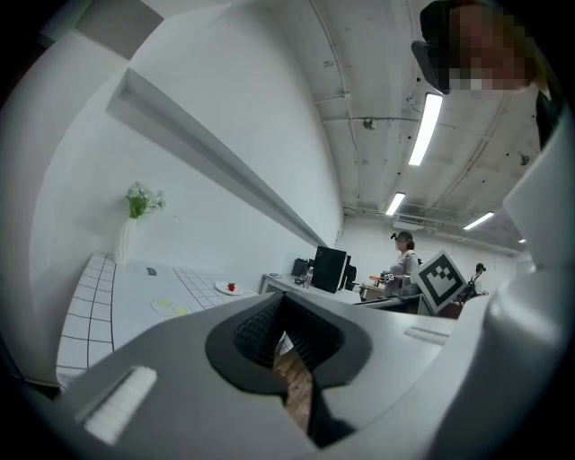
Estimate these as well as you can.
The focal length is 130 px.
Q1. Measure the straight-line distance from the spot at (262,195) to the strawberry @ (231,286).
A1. It's about 0.665 m.

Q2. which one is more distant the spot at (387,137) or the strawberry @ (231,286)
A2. The spot at (387,137), by depth.

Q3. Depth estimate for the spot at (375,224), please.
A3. I'd estimate 4.021 m.

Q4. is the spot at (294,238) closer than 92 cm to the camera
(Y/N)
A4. N

